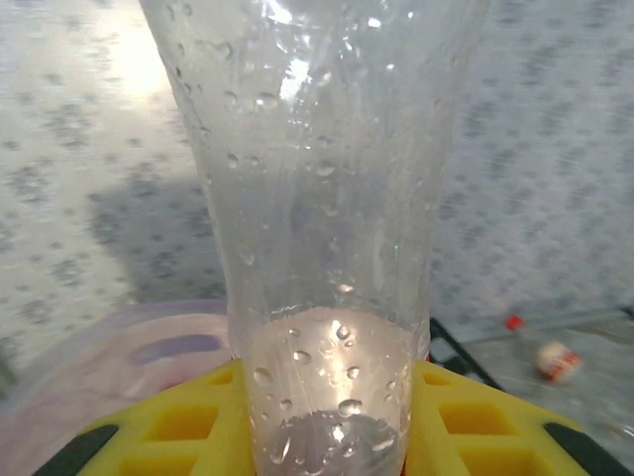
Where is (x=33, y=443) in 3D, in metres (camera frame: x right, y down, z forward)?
(-0.221, 0.157, 0.295)

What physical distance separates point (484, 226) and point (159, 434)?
2.031ft

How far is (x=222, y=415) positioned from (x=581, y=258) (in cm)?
82.5

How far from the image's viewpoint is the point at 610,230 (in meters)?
0.688

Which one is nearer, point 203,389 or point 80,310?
point 203,389

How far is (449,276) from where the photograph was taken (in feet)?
2.184

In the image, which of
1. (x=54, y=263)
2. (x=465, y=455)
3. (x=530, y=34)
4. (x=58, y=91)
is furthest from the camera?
(x=54, y=263)

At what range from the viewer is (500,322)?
2.584 feet

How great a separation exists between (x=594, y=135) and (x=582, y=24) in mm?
169

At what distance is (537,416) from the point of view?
6.2cm

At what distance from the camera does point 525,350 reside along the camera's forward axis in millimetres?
733

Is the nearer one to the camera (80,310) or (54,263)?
(54,263)

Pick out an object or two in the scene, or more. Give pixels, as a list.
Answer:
- clear bottle (327,198)

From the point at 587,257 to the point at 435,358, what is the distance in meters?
0.357

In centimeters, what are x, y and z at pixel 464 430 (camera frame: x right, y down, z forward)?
(2.4, 3.2, 6.5)

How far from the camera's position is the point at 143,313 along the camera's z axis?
0.353 meters

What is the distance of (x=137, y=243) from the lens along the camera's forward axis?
0.490 meters

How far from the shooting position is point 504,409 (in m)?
0.064
